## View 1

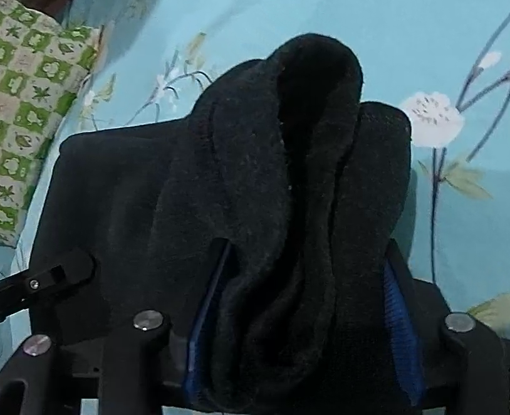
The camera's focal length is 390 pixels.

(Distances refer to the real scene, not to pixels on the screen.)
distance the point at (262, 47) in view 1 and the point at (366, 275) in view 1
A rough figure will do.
8 in
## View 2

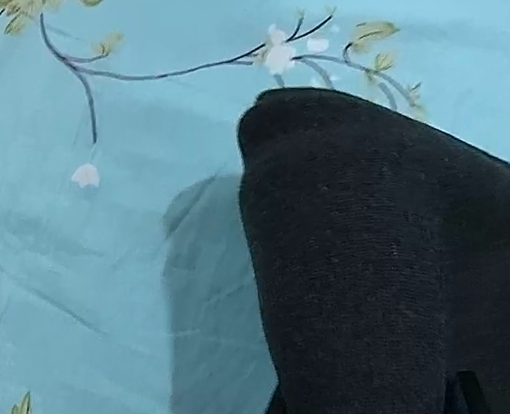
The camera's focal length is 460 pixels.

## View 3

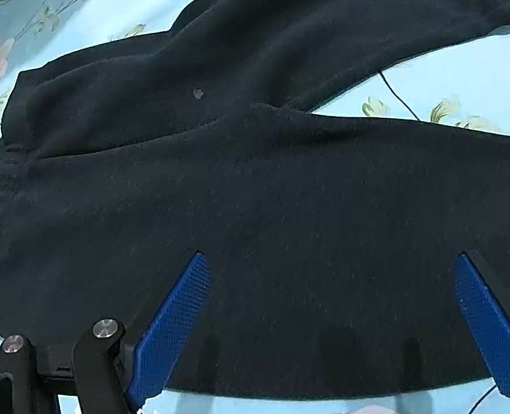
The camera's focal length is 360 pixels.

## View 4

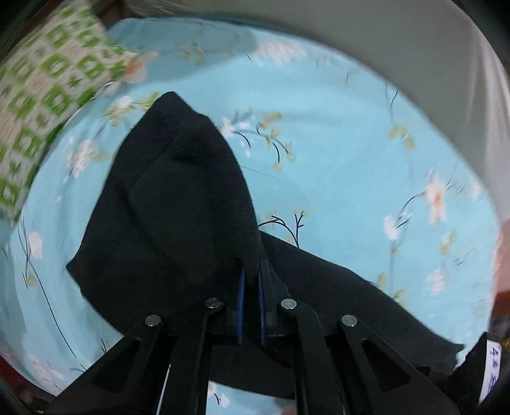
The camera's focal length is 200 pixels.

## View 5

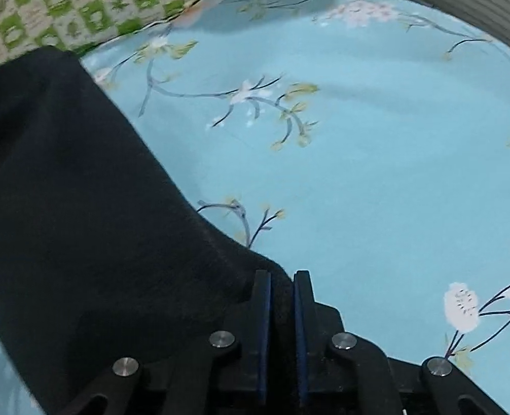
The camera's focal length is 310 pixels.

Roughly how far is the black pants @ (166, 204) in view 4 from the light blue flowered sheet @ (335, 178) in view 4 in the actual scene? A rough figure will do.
7 in
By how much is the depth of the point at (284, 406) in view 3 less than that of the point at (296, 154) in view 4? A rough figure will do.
2 in
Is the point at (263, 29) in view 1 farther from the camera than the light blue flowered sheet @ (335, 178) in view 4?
Yes
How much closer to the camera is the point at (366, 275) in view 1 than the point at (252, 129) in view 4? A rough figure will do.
4 in
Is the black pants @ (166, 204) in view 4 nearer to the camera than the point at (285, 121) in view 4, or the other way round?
The black pants @ (166, 204) in view 4
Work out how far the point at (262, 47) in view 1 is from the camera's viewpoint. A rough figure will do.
10 in
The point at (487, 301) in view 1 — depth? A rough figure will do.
5 in
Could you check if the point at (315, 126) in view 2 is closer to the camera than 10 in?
Yes
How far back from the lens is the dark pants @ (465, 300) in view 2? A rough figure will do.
5 in
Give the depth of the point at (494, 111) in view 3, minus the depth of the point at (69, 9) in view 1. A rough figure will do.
-14 in
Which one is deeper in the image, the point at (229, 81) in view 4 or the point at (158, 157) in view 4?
The point at (229, 81) in view 4
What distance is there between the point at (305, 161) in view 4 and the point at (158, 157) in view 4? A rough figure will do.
6 in
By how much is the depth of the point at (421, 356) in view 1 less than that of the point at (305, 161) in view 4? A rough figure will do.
6 in
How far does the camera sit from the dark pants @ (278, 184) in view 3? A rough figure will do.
8 in
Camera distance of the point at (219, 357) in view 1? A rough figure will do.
3 in
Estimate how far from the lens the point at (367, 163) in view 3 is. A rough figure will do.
8 in
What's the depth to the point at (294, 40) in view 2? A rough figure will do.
9 in
